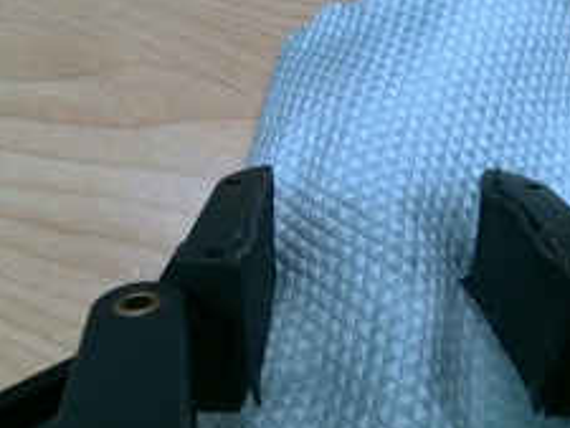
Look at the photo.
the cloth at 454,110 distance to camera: 10 centimeters
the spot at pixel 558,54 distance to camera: 11 centimeters
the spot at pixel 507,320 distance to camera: 8 centimeters
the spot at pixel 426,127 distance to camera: 10 centimeters
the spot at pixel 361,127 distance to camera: 10 centimeters
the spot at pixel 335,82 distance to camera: 11 centimeters
